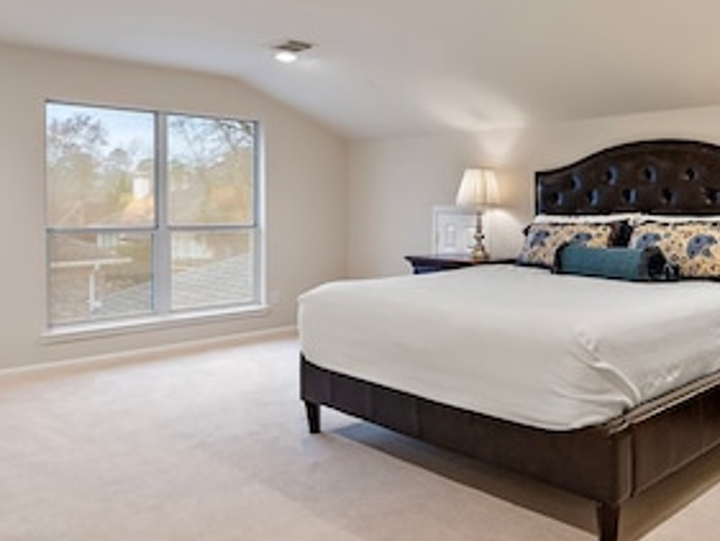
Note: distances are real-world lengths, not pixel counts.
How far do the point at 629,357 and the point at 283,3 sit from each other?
2.71 meters

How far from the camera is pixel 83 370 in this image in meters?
5.62

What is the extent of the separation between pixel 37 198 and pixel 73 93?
2.65ft

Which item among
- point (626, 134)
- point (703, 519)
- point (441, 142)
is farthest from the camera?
point (441, 142)

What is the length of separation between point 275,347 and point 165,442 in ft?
7.40

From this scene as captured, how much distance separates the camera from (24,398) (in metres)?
4.93

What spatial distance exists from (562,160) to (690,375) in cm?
257

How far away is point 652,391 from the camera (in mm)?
2692

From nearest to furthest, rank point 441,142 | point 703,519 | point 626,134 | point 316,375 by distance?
point 703,519 < point 316,375 < point 626,134 < point 441,142

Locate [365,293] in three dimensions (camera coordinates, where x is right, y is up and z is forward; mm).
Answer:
(51, -101, 3538)

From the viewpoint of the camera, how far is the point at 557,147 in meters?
5.16

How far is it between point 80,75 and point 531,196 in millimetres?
3469

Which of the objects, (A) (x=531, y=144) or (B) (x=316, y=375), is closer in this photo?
(B) (x=316, y=375)

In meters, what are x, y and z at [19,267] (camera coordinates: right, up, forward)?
(-2.32, 0.05, 5.59)

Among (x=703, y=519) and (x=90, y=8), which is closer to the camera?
(x=703, y=519)

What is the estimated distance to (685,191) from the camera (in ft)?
13.9

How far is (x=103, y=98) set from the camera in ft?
19.0

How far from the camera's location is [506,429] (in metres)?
2.83

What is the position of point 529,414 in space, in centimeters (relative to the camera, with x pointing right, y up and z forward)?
(63, -52, 263)

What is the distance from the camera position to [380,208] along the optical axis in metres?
6.86

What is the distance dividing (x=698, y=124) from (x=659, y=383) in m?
2.21

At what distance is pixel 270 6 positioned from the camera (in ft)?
13.4

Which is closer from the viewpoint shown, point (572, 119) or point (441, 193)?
point (572, 119)
